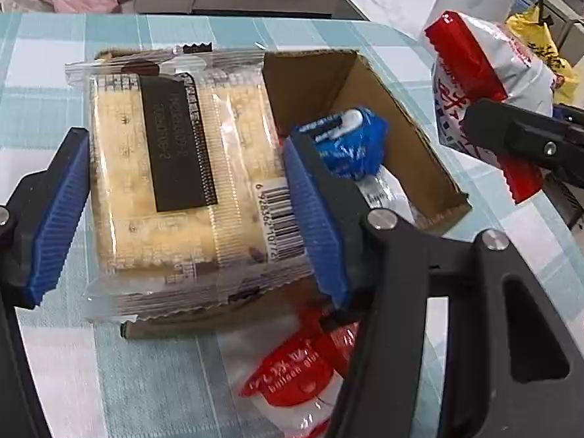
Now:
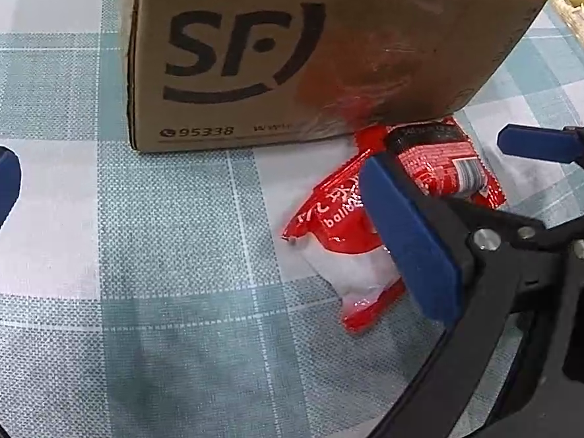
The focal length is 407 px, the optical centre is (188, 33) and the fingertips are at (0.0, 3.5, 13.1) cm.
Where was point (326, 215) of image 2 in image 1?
[270, 383]
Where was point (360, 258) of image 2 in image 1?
[296, 409]
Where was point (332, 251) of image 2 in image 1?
[275, 406]
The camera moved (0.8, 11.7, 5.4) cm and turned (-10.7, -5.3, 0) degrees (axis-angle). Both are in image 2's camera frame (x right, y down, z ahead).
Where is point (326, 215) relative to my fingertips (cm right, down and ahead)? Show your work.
In image 1: (270, 383)
Lens distortion: too large to triangulate
Depth ~ 19.2 cm
Right of the camera ~ 7.4 cm
Down from the camera ~ 9.7 cm
Offset = (right, down, depth) - fingertips = (7.4, 9.7, 19.2) - (0.0, 3.5, 13.1) = (7.4, 6.2, 6.1) cm
Between the fingers? no
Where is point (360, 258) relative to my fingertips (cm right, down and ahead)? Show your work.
In image 1: (296, 409)
Lens distortion: too large to triangulate
Depth ~ 17.5 cm
Right of the camera ~ 9.0 cm
Down from the camera ~ 11.8 cm
Offset = (right, down, depth) - fingertips = (9.0, 11.8, 17.5) - (0.0, 3.5, 13.1) = (9.0, 8.3, 4.4) cm
Between the fingers? no
